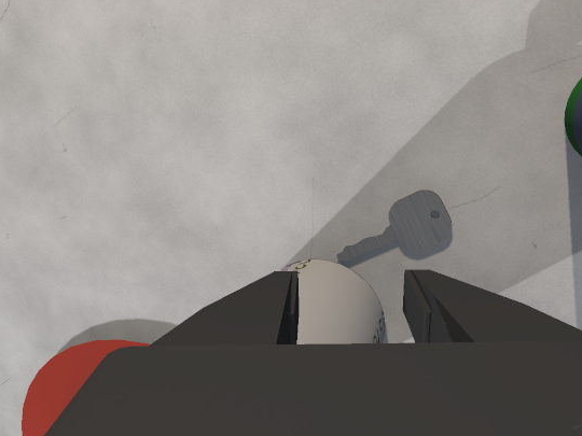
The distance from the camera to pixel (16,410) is 35 centimetres.
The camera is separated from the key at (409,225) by 21 centimetres.
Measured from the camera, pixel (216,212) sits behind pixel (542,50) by 7 centimetres.
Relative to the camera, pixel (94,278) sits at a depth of 29 centimetres.
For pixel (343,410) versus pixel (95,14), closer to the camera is pixel (343,410).
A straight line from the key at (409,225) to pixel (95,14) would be 19 centimetres long.
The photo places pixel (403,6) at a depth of 19 centimetres.
